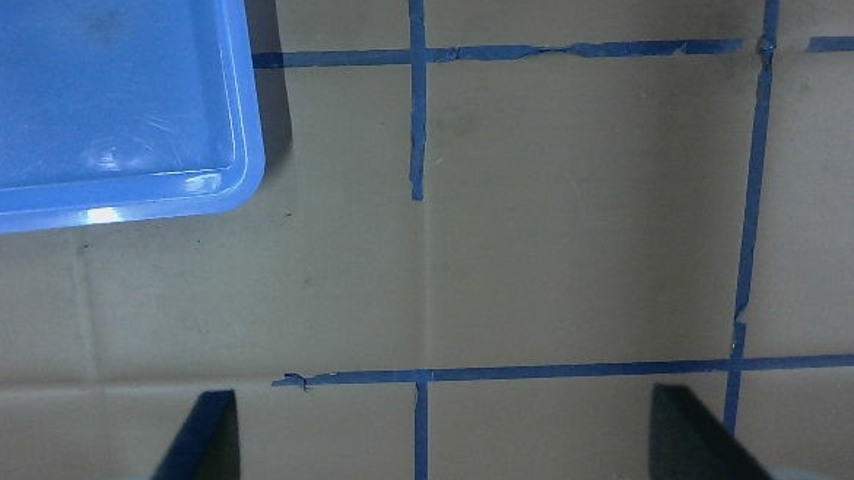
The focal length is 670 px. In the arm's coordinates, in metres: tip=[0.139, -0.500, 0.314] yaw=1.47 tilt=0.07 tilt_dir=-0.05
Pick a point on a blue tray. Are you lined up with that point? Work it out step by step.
Blue tray: at (89, 98)
Going straight down, the gripper lands at: (406, 166)
Gap right in the picture ≈ -0.215 m
Gap up in the picture ≈ 0.053 m
Picture right, in the arm's axes = (cos(yaw), sin(yaw)) = (cos(1.47), sin(1.47)) = (0.101, 0.995)
Picture up, in the arm's axes = (-sin(yaw), cos(yaw)) = (-0.995, 0.101)
Move = gap right × picture right + gap up × picture up = -0.215 × (0.101, 0.995) + 0.053 × (-0.995, 0.101) = (-0.074, -0.209) m
Target = tip + move = (0.139, -0.500) + (-0.074, -0.209) = (0.065, -0.709) m
Distance to move = √((-0.074)² + (-0.209)²) = 0.222 m
Lined up (within 0.02 m)? 0.222 ≥ 0.02, so no
